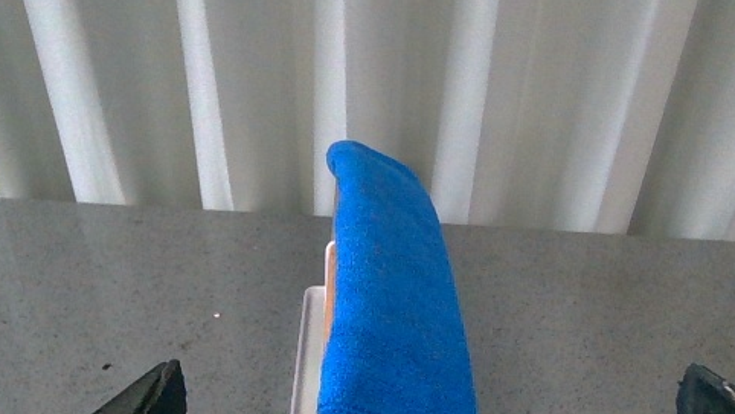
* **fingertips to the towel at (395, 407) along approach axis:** 15.4 cm
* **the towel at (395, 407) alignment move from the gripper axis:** right by 0.4 cm; down by 15.0 cm
